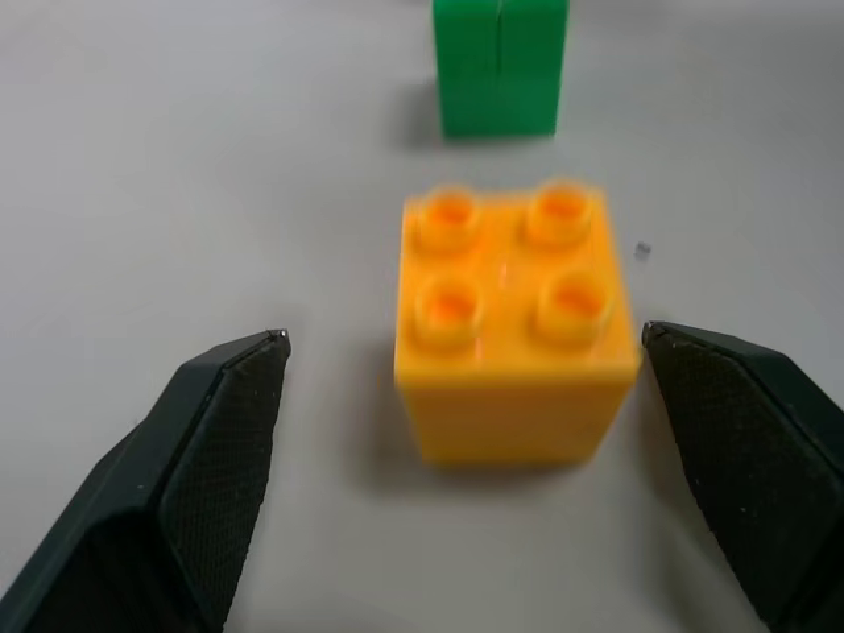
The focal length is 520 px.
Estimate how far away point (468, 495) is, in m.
0.090
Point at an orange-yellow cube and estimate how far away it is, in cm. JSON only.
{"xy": [512, 329], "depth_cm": 7.3}
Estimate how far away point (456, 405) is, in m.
0.076
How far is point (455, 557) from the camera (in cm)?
8.5
